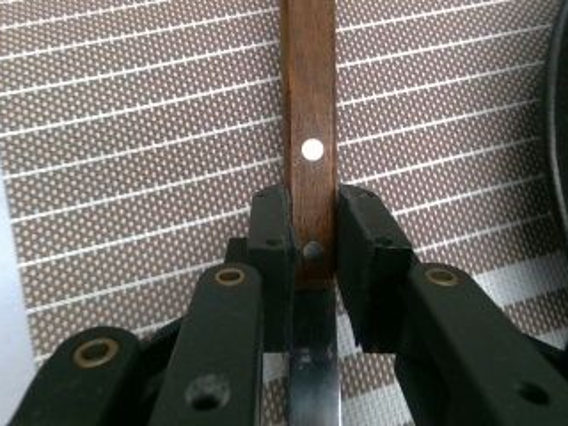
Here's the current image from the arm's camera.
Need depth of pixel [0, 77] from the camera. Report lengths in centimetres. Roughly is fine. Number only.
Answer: 11
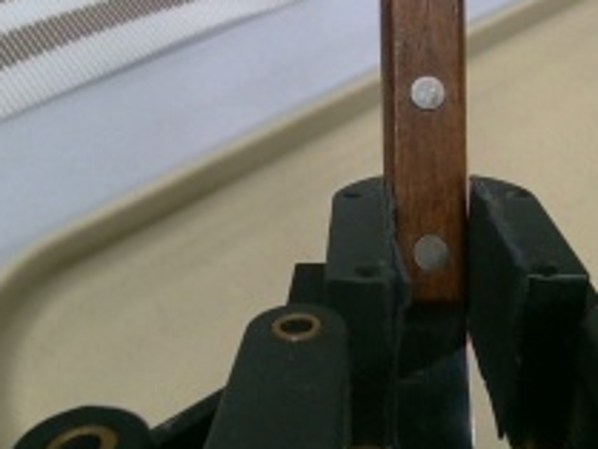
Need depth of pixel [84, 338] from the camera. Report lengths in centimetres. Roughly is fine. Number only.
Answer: 15
